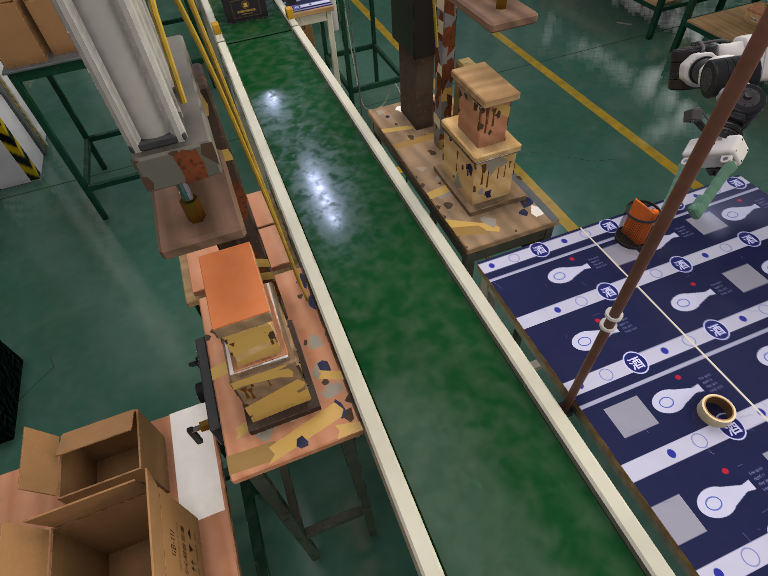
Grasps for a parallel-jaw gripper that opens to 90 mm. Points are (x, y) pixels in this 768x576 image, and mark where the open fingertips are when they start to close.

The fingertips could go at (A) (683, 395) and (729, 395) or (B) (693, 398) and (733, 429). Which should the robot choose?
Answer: B

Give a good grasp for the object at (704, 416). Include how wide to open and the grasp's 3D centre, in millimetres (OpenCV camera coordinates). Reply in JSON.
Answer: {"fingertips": [[695, 397], [734, 428]], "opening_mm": 81, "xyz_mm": [647, 244, 958]}

